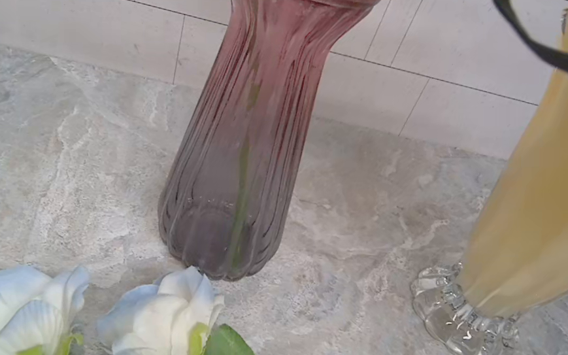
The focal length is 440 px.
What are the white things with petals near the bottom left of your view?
White flowers
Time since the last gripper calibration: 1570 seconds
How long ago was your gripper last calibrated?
1570 seconds ago
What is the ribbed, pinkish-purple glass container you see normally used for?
Holding flowers
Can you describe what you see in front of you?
I see a ribbed, tinted glass vase with a green stem inside it, standing on a mottled grey stone-like surface. White flowers are in the lower left, and a tall yellowish object with a clear, scalloped glass base is on the right. Pale panels with thin dark lines are in the background.
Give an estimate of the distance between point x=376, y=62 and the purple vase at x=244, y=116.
371 mm
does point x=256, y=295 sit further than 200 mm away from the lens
Yes
